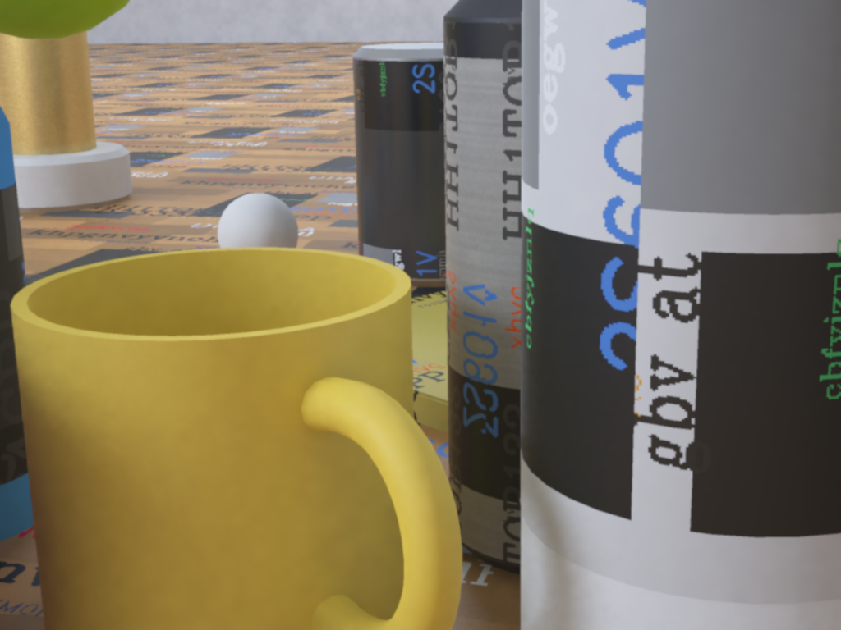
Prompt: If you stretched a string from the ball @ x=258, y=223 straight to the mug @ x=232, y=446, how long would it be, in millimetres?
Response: Approx. 383 millimeters

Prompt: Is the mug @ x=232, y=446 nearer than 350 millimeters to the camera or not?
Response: Yes

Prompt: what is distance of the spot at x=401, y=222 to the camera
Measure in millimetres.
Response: Approx. 574 millimeters

